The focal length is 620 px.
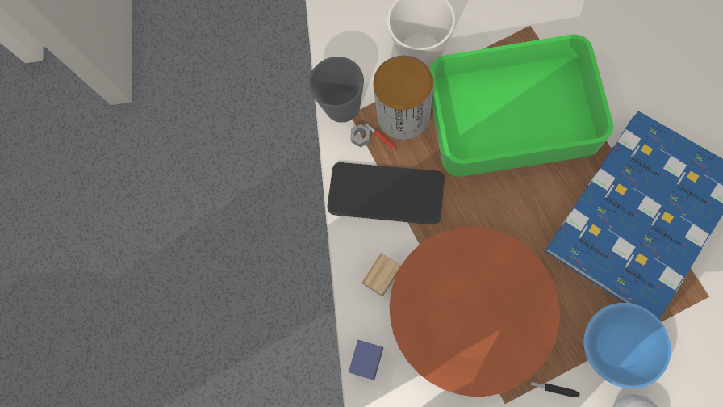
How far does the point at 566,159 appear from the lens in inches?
33.09

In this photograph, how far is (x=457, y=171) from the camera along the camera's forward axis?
0.83 meters

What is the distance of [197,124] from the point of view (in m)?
1.80

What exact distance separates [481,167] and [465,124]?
0.249ft

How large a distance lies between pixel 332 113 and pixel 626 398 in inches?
19.84

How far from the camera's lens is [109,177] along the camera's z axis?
1.77 metres

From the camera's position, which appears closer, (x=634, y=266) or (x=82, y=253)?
(x=634, y=266)

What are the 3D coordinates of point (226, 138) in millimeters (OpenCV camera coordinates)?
(-385, -185, 1778)

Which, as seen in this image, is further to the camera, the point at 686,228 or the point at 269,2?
the point at 269,2

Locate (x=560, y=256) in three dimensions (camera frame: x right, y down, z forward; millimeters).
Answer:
(252, 67, 791)

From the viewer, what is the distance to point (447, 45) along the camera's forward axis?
901 mm

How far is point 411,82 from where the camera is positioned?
77.0cm

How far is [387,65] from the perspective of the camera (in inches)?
30.64

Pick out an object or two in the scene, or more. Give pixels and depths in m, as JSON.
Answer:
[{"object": "cup", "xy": [337, 87], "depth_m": 0.883}, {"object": "plug", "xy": [382, 137], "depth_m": 0.864}, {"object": "block", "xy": [365, 359], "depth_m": 0.762}]

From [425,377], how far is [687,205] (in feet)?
1.30

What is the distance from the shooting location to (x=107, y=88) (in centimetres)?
173.1

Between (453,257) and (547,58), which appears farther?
(547,58)

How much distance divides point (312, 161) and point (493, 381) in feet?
3.53
